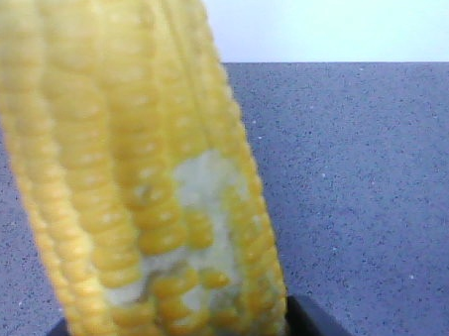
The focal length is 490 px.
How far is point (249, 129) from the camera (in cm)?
53.7
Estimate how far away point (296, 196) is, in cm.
49.1
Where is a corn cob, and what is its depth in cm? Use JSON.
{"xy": [135, 170], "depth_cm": 8.3}
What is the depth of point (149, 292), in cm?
9.0
